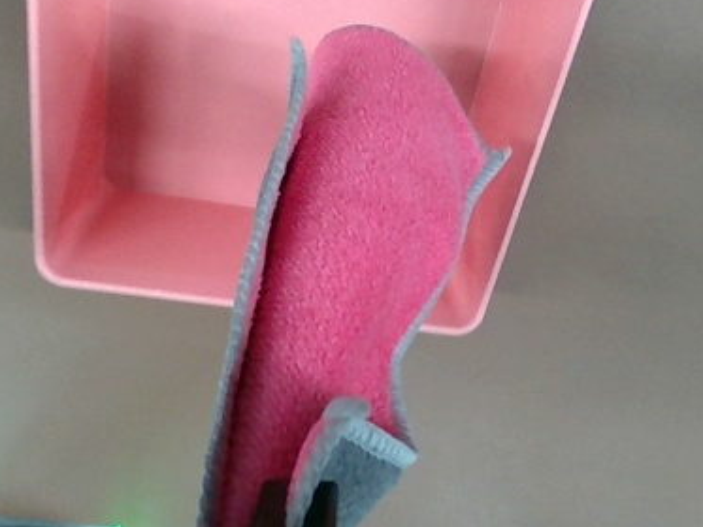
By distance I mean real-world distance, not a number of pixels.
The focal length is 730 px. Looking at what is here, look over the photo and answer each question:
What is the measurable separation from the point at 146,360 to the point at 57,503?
0.588ft

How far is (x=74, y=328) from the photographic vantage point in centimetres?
52.1

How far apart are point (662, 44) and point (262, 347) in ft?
1.217

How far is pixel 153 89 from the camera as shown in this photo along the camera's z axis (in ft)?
1.423

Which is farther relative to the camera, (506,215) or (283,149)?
(506,215)

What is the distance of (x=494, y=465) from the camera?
2.022ft

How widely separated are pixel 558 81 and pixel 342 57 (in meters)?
0.179

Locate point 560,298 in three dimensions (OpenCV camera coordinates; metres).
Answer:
(0.152, 0.025, 0.530)

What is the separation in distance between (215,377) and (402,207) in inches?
15.97

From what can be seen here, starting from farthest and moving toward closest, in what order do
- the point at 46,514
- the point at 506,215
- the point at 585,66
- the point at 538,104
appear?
the point at 46,514, the point at 585,66, the point at 506,215, the point at 538,104

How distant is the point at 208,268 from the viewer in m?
0.415

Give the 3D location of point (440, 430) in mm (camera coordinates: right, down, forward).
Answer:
(72, 135, 592)

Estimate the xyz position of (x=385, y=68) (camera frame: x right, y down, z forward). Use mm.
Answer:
(9, -52, 193)

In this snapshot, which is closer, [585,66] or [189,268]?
[189,268]

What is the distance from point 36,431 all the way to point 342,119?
0.488 metres

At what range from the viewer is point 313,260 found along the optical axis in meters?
0.170

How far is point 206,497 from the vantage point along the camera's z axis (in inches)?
6.73

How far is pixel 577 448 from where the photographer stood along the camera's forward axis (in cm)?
61.2

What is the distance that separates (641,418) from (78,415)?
451mm

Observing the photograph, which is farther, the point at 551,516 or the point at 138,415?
the point at 551,516

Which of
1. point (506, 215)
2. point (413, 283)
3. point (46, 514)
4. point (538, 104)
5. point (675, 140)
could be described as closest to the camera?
point (413, 283)

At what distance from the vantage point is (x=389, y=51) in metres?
0.196

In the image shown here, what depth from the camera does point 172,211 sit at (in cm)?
45.7
